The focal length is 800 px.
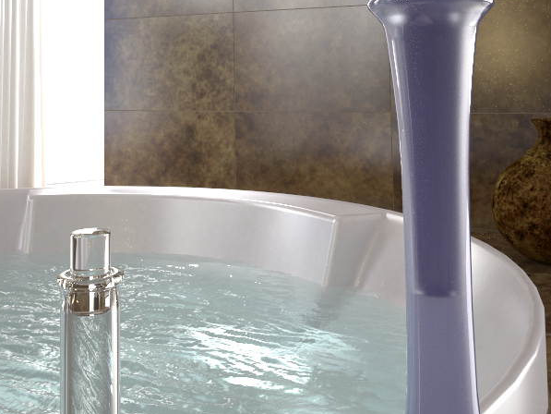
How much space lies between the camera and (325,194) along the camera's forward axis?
9.08 ft

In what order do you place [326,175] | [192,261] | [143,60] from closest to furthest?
[192,261] → [326,175] → [143,60]

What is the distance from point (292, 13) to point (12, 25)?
49.5 inches

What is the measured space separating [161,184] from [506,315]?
2107mm

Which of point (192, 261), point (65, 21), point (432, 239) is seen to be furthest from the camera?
point (65, 21)

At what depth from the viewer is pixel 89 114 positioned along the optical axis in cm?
403

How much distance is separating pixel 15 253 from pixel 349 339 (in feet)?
3.23

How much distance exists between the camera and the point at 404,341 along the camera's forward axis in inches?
51.6

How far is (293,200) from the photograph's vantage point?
1839 millimetres

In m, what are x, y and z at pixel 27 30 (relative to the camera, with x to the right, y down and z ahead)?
(-1.01, -0.71, 3.19)

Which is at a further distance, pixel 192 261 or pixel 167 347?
pixel 192 261

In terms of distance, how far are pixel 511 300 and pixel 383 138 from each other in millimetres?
1567

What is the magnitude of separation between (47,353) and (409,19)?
1081mm

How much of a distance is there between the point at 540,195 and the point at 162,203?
89 centimetres

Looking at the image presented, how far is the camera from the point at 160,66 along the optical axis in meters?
2.99

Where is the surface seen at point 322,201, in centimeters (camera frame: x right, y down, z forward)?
(10, -1, 181)

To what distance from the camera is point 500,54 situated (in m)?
2.43

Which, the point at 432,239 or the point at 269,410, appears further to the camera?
the point at 269,410

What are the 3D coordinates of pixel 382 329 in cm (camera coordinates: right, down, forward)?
(17, 19, 137)

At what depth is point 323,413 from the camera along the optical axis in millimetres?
1044

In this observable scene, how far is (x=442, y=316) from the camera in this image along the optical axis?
34 centimetres

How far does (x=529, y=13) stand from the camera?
93.2 inches

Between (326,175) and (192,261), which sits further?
(326,175)
